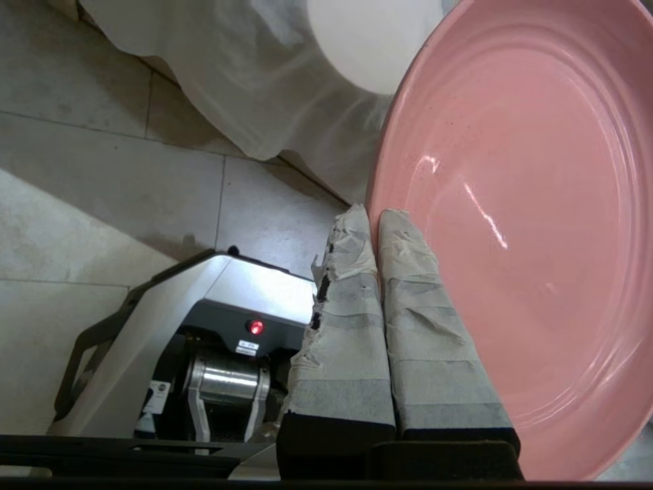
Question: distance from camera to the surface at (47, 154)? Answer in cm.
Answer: 90.8

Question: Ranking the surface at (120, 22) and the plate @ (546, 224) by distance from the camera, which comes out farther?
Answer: surface at (120, 22)

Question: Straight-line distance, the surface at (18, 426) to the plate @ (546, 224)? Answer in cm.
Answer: 107.2

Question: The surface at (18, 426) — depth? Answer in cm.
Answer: 89.1

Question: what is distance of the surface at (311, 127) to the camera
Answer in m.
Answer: 0.749

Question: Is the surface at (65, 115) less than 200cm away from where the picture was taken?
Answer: yes

